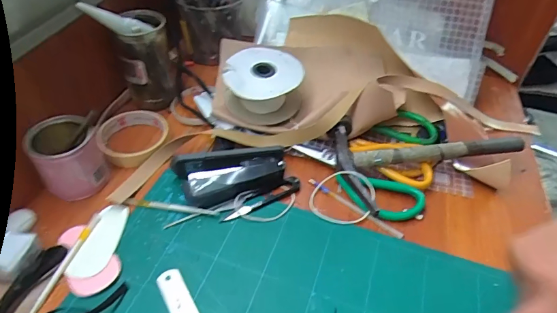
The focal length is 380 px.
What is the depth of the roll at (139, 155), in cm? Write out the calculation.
Edges: (95, 136), (167, 136)
Physical size ≈ 9.1 cm
Apparent size = 167 - 95 = 72 px
Depth = focal length * physical size / apparent size = 380 * 9.1 / 72 = 48.0 cm
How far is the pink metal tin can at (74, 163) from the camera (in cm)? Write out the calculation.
Edges: (51, 117), (81, 199)
Physical size ≈ 9.8 cm
Apparent size = sqrt((81 - 51)^2 + (199 - 117)^2) = 87 px
Depth = focal length * physical size / apparent size = 380 * 9.8 / 87 = 42.8 cm
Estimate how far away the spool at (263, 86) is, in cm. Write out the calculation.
Edges: (221, 75), (305, 75)
Physical size ≈ 11.0 cm
Apparent size = 305 - 221 = 84 px
Depth = focal length * physical size / apparent size = 380 * 11.0 / 84 = 49.8 cm
